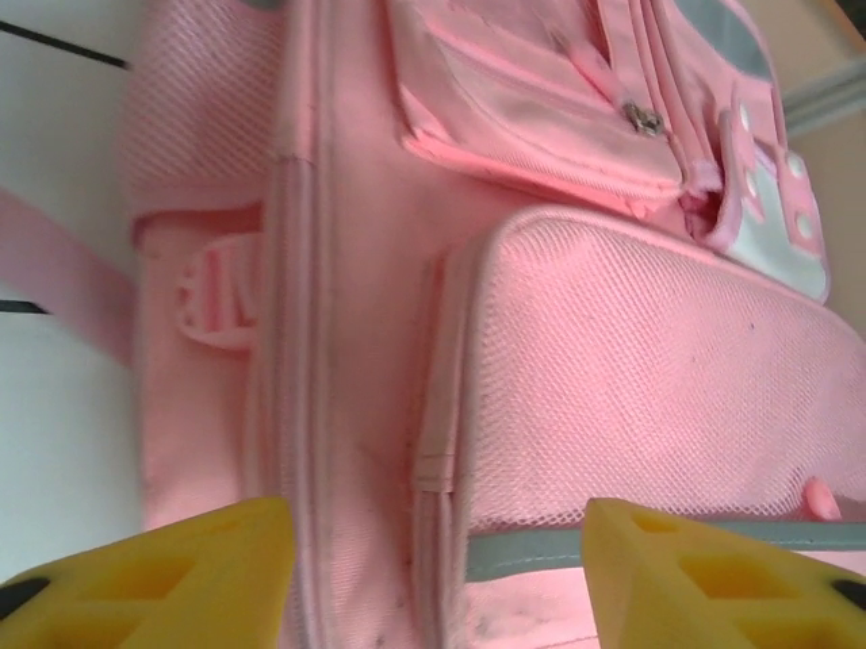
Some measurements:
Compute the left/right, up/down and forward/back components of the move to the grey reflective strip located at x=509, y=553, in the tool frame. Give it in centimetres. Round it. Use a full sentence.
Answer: Move the gripper 2 cm right, 3 cm down and 2 cm forward.
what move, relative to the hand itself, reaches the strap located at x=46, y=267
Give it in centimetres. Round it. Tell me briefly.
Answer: Should be 13 cm left, 1 cm up and 10 cm forward.
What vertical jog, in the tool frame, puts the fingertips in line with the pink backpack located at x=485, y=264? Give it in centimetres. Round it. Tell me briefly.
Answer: It's 3 cm up in the gripper's frame.
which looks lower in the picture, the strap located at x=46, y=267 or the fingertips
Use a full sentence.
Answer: In the picture, the fingertips appear lower than the strap located at x=46, y=267.
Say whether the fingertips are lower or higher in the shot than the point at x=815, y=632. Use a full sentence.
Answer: In the shot, the fingertips appear higher than the point at x=815, y=632.
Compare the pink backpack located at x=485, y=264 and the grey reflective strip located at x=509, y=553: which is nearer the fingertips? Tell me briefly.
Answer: The grey reflective strip is the nearer one.
